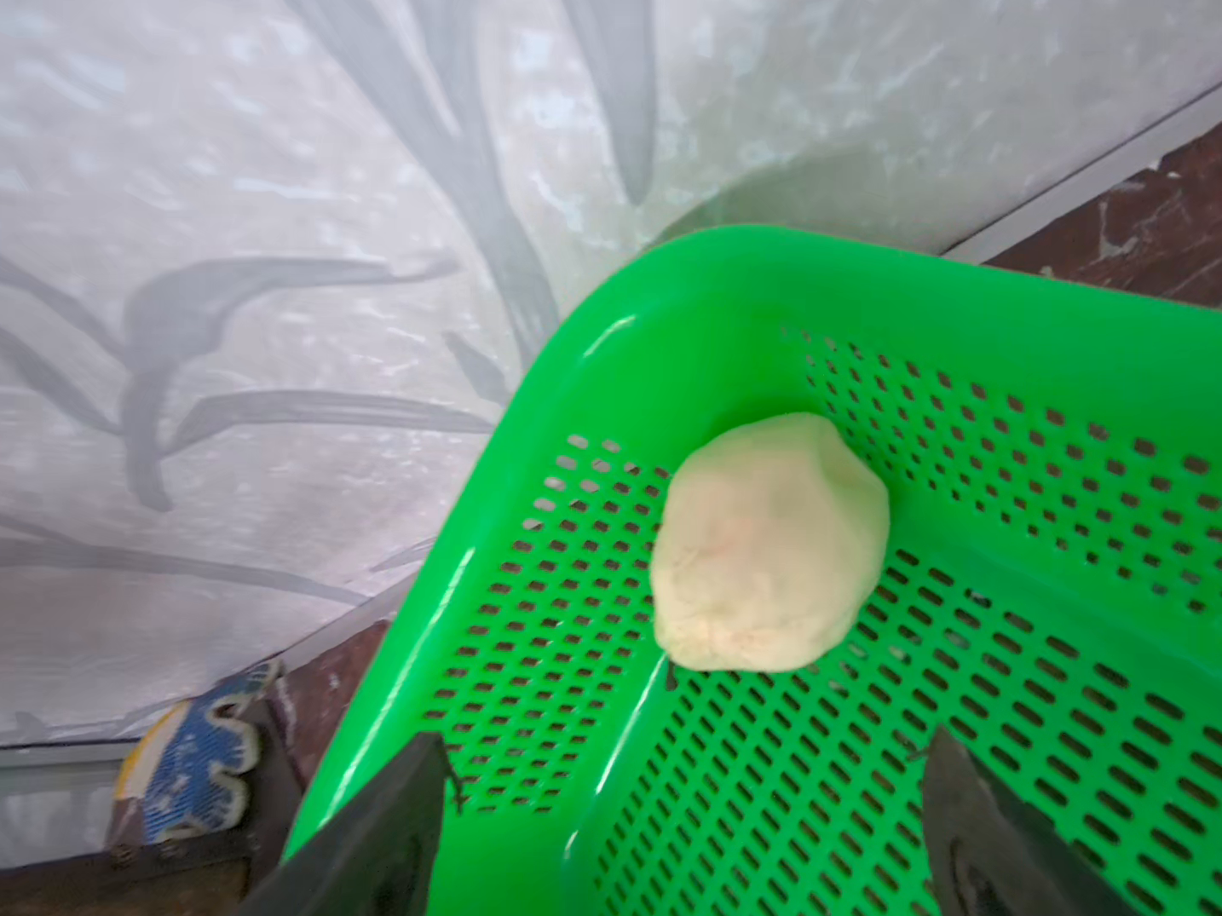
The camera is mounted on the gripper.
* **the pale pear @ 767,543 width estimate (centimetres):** 6.8
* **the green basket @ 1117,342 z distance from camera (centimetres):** 9.8
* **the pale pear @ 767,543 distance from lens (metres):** 0.157
